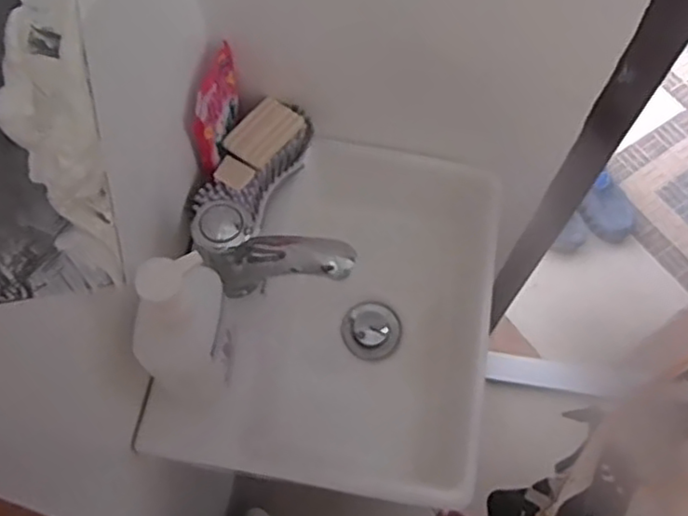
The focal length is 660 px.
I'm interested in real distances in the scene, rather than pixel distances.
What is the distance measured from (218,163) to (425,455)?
35.5 cm

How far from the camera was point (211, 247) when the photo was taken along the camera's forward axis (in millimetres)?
554

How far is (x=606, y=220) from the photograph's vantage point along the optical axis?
1.823 m

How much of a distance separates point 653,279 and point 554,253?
0.887 ft

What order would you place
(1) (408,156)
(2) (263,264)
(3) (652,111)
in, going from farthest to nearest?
(3) (652,111) → (1) (408,156) → (2) (263,264)

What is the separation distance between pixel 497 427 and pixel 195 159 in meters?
1.174

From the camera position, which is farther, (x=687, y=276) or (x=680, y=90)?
(x=680, y=90)

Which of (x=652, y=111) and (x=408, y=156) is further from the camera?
(x=652, y=111)

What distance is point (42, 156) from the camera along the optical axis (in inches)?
8.04

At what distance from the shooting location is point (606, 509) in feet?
1.203

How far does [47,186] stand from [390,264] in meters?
0.554

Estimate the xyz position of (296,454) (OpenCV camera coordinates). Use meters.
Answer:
(-0.043, 0.177, 0.597)

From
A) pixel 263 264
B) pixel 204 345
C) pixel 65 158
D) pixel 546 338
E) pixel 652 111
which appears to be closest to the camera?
pixel 65 158

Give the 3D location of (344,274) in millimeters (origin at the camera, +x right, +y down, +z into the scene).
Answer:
(0, 14, 579)

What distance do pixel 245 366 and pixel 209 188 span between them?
0.177 m

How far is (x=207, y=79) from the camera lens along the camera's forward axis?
60.0 cm

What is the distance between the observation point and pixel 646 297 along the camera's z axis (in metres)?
1.779

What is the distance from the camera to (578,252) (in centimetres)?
180.4

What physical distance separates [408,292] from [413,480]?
202 mm

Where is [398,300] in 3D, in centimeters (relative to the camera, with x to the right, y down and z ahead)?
(6.2, 4.8, 74.5)

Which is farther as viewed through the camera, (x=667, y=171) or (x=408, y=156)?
(x=667, y=171)

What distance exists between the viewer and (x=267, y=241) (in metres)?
0.606

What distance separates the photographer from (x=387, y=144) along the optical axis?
2.342 feet
